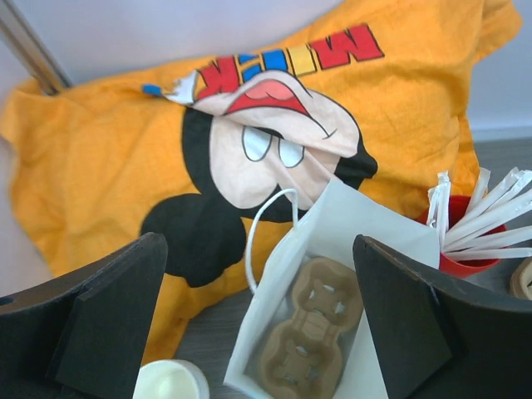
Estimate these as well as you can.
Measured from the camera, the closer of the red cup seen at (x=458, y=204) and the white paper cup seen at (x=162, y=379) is the white paper cup.
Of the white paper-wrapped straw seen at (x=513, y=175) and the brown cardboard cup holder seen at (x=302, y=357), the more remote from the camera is the brown cardboard cup holder.
